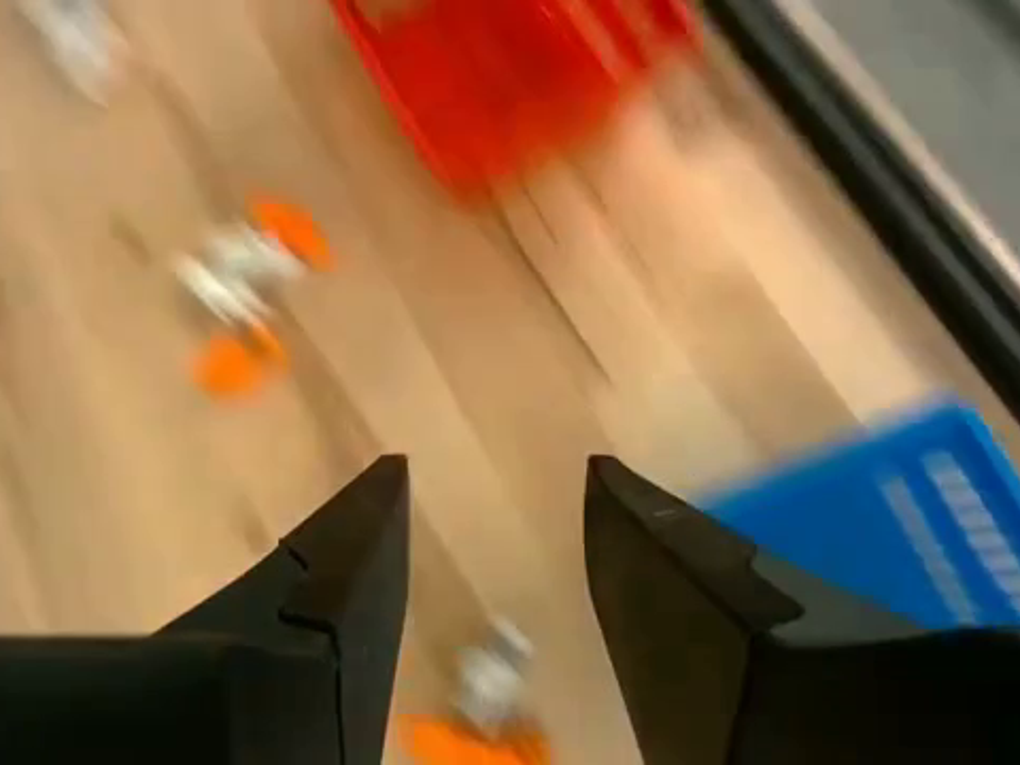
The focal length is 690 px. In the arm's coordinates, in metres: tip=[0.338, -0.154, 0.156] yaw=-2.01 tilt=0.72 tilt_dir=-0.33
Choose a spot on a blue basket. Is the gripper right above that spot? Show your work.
Blue basket: pixel (899, 513)
Where the gripper would land: (512, 576)
Gap right in the picture ~ 0.136 m
Gap up in the picture ~ 0.020 m
Picture right, in the arm's axes = (cos(yaw), sin(yaw)) = (cos(-2.01), sin(-2.01)) = (-0.425, -0.905)
Picture up, in the arm's axes = (-sin(yaw), cos(yaw)) = (0.905, -0.425)
Move = gap right * picture right + gap up * picture up = 0.136 * (-0.425, -0.905) + 0.020 * (0.905, -0.425) = (-0.040, -0.132) m
Goal = tip + move = (0.338, -0.154) + (-0.040, -0.132) = (0.298, -0.286) m
Length of the move = sqrt((-0.040)**2 + (-0.132)**2) = 0.138 m
Lined up (within 0.02 m)? 0.138 >= 0.02, so no
